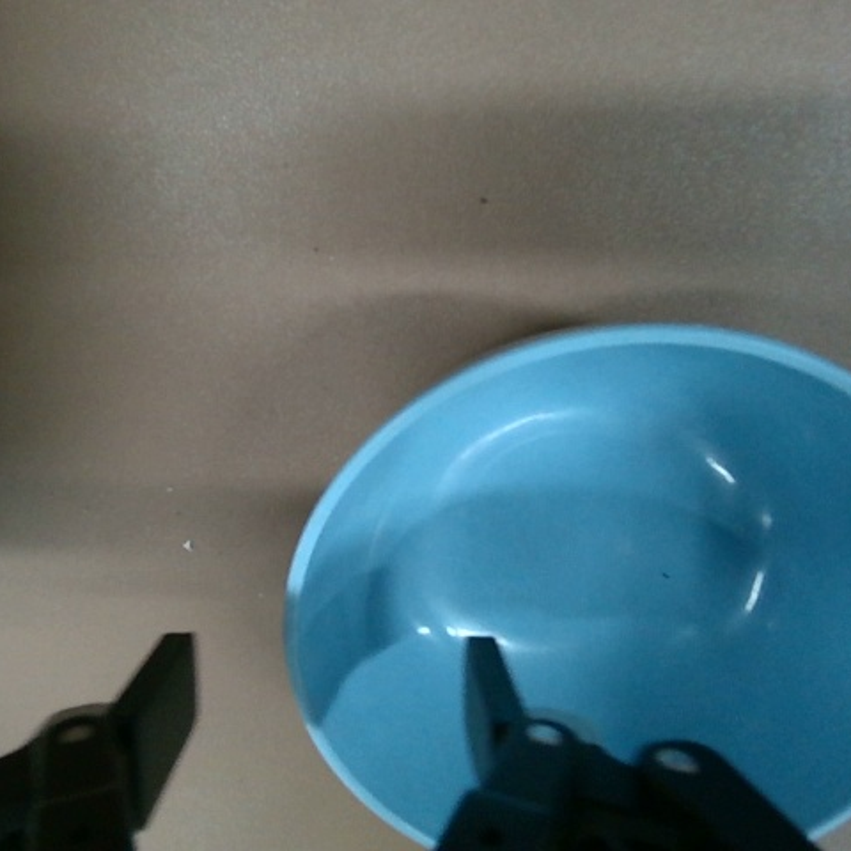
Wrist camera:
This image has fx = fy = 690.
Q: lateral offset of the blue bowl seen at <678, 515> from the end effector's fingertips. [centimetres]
8.8 right

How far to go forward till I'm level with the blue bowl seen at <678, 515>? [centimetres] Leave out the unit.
1.2

